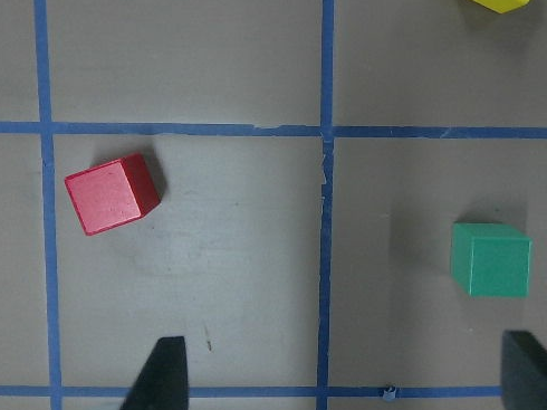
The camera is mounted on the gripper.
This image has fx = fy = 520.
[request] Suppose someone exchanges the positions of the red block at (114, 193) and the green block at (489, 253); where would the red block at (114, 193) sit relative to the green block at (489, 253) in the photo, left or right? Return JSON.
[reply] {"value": "right"}
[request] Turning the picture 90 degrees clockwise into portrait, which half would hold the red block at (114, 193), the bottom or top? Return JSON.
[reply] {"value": "top"}
